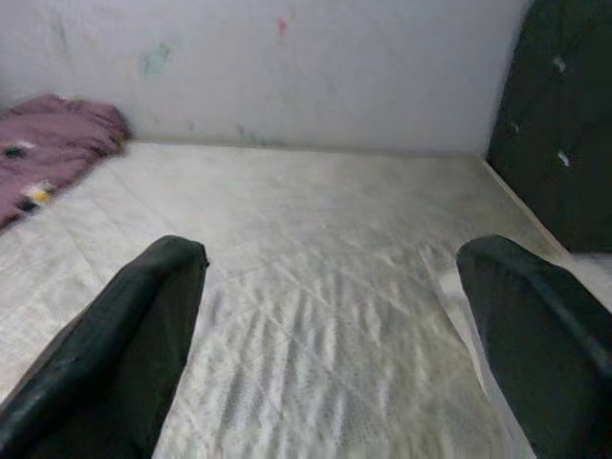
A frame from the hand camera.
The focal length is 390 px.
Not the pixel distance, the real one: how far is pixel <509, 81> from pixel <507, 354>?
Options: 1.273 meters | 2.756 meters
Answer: 1.273 meters
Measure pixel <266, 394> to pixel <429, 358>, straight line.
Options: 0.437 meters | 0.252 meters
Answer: 0.252 meters
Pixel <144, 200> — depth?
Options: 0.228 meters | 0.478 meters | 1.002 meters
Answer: 1.002 meters
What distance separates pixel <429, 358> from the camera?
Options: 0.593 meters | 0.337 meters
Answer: 0.593 meters
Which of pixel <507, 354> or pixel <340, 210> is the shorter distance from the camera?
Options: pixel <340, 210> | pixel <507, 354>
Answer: pixel <507, 354>
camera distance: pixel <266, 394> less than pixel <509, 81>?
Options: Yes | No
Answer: Yes
